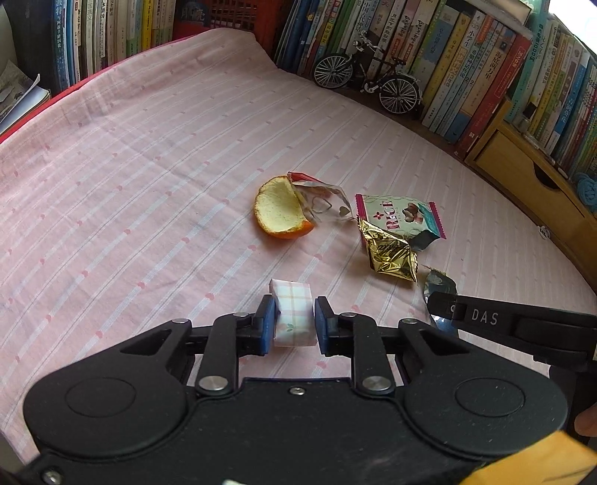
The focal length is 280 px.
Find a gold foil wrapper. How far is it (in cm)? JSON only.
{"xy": [390, 253], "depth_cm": 20.9}
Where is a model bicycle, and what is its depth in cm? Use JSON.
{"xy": [399, 91], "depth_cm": 37.5}
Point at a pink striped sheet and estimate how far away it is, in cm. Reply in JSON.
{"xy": [129, 187], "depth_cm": 21.4}
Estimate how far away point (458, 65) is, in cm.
31.3
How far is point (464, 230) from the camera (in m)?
0.28
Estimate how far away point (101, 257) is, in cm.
17.5
